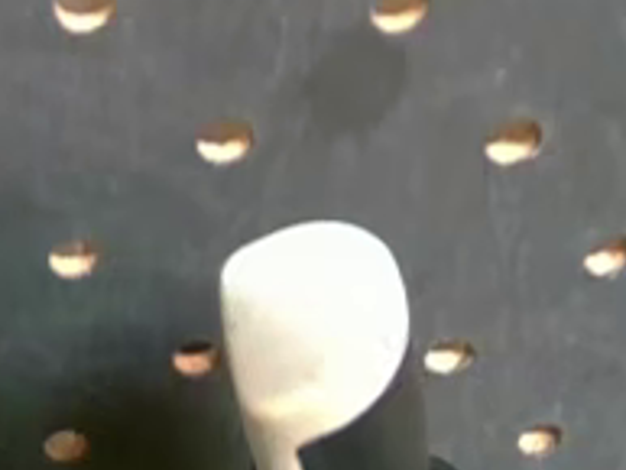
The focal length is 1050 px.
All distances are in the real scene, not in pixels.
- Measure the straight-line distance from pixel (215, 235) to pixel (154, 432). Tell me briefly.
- Straight line: 2.6 cm.
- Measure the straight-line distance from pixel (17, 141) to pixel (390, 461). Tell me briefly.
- Straight line: 4.0 cm.
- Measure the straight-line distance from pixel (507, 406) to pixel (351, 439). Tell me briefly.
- Straight line: 4.4 cm.
